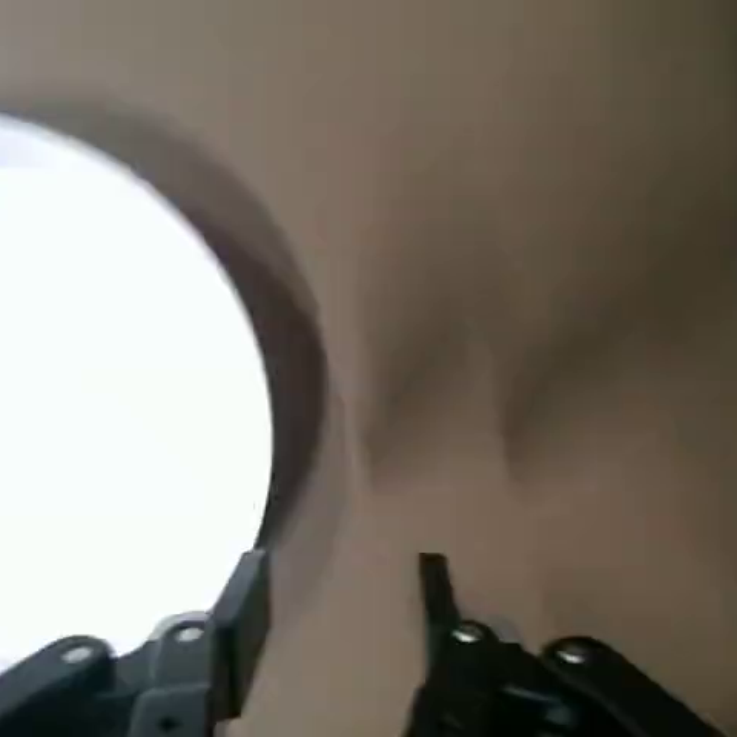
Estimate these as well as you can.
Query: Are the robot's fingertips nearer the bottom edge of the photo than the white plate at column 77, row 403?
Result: Yes.
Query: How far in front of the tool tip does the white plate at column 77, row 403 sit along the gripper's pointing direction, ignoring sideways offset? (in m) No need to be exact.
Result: 0.04 m.
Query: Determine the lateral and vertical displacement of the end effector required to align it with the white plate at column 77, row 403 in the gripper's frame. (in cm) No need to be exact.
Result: Left 9 cm; up 4 cm.
